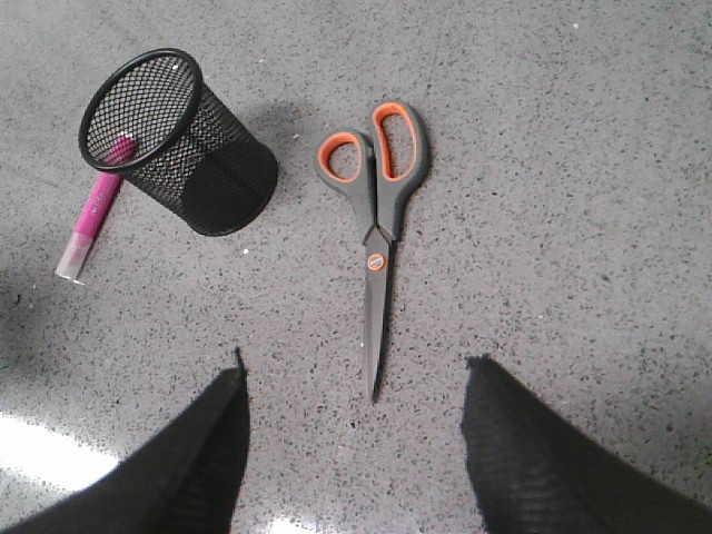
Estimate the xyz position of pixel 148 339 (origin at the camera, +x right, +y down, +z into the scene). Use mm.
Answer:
(-146, 58, 379)

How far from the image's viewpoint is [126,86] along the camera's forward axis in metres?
0.359

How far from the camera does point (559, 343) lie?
0.274 meters

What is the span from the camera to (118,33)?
57.0 cm

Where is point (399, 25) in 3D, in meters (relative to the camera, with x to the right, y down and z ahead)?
(0.030, -0.175, 0.416)

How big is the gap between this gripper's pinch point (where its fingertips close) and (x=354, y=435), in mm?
189

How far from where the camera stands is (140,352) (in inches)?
14.83

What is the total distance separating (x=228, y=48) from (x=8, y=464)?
368 millimetres

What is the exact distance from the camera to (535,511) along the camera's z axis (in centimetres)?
7.7

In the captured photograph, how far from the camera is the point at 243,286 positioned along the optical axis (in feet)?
1.202

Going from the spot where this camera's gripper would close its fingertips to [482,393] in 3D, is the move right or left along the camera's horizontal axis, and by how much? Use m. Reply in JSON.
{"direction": "right", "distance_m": 0.022}

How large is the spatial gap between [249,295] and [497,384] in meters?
0.279

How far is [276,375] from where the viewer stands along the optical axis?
0.328m

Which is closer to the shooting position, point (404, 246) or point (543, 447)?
point (543, 447)

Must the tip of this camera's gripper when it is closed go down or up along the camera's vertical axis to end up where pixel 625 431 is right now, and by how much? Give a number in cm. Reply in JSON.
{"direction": "down", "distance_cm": 4.7}

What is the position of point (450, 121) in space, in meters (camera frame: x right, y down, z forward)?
(0.059, -0.088, 0.359)

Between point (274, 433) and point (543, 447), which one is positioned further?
point (274, 433)

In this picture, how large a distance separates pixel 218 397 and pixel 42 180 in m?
0.502

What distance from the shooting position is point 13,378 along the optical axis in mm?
414

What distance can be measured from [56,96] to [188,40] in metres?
0.163

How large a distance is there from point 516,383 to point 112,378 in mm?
343

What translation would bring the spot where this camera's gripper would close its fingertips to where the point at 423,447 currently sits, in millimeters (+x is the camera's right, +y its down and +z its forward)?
(31, 66, 161)

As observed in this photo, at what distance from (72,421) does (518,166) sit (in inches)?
13.30

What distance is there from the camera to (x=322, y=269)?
348 mm

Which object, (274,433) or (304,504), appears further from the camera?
(274,433)

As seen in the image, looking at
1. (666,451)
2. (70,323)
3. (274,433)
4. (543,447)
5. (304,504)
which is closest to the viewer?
(543,447)

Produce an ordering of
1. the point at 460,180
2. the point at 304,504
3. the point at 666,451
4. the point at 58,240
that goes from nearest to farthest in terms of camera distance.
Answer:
1. the point at 666,451
2. the point at 304,504
3. the point at 460,180
4. the point at 58,240
